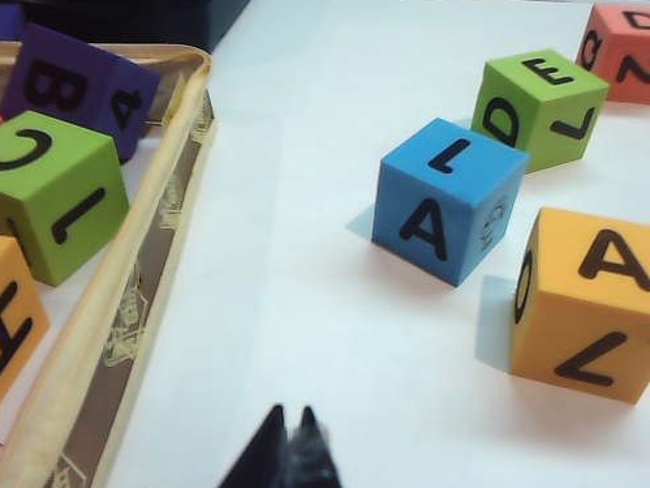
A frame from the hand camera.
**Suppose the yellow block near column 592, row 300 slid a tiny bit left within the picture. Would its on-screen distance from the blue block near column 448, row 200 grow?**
no

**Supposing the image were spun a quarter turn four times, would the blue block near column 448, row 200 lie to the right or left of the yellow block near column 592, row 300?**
left

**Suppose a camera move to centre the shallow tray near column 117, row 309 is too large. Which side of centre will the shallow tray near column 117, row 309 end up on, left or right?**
right

